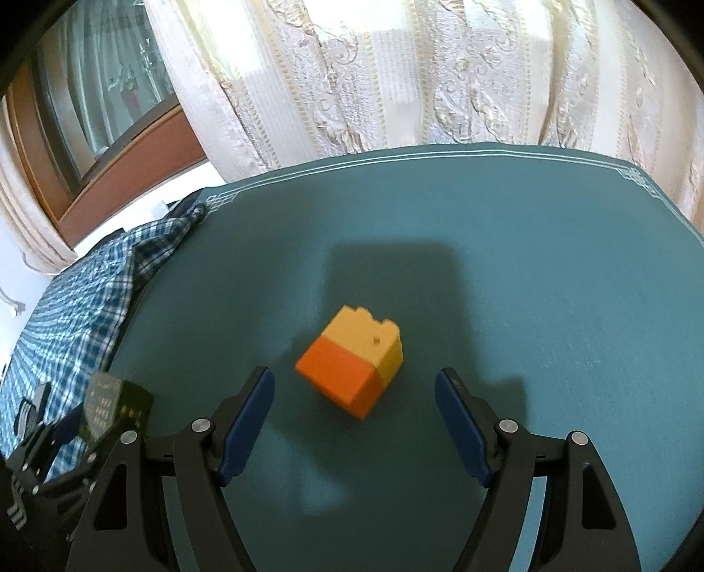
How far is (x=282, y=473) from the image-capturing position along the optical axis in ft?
0.38

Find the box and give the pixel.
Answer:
(117, 407)

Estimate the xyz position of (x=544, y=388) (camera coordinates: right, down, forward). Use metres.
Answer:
(0.101, 0.047, 0.110)

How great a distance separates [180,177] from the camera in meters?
0.39

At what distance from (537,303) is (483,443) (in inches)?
4.62

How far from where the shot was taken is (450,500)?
3.58 inches

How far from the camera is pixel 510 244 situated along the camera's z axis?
178 mm

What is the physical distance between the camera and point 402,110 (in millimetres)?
290

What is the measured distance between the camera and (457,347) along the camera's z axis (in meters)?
0.14

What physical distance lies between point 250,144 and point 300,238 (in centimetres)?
23.3

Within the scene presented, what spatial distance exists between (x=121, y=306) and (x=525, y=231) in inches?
16.13

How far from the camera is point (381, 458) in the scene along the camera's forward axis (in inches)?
4.42

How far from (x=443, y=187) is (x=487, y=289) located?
0.14 meters

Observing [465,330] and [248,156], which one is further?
[248,156]

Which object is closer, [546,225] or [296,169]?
[546,225]

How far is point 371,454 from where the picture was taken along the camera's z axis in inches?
4.51

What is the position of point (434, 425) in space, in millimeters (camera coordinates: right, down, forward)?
(39, 61, 116)

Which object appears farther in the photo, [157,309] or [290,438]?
[157,309]
